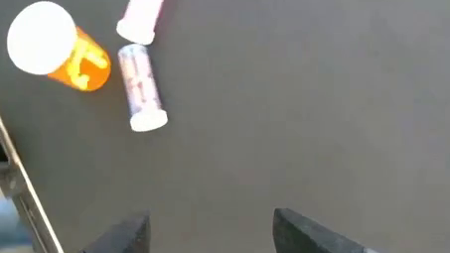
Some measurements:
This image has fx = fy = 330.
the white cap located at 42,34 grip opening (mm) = 48
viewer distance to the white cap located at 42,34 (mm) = 210
